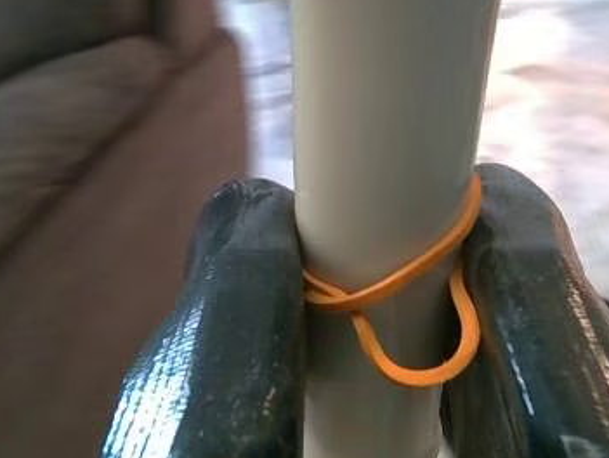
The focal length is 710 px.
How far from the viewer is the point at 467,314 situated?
72 mm

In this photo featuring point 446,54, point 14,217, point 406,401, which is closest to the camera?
point 446,54

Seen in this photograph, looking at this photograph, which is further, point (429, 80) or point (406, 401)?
point (406, 401)

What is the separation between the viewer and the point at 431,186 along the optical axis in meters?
0.072

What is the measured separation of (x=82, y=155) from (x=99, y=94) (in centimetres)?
8.2

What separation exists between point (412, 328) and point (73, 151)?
83.7cm

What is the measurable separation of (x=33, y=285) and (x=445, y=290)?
33.87 inches

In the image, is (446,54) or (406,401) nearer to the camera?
(446,54)

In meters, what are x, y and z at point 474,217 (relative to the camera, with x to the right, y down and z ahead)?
(0.019, -0.001, 0.078)

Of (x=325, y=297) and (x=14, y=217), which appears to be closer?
(x=325, y=297)

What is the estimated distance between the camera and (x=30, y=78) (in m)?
0.896

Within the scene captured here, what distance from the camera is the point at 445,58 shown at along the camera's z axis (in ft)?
0.211

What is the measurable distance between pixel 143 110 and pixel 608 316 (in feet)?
3.009

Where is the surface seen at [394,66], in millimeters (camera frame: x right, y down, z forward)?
(8, -15, 64)

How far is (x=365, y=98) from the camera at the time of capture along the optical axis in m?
0.066

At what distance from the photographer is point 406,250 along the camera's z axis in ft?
0.245

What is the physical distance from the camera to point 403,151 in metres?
0.069

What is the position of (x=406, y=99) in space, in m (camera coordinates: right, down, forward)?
(0.010, -0.012, 0.066)

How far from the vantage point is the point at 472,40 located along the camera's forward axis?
6.5cm

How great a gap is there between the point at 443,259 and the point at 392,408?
24 millimetres

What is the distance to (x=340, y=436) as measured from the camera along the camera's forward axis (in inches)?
3.67

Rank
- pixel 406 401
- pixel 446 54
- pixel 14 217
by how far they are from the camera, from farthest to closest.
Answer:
1. pixel 14 217
2. pixel 406 401
3. pixel 446 54

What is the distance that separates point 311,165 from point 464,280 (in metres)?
0.020
